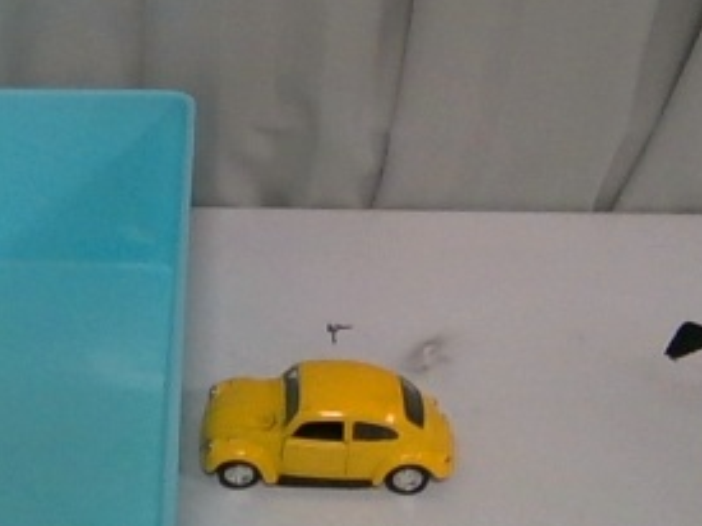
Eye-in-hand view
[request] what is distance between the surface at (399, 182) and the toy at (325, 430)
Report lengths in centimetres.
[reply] 21.4 cm
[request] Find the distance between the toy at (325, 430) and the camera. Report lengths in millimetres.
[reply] 425 mm
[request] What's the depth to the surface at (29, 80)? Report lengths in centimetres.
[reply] 52.1 cm
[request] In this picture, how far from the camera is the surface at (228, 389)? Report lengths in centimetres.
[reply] 44.2 cm
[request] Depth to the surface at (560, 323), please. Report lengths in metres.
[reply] 0.551 m
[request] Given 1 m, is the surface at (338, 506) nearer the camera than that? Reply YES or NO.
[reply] YES
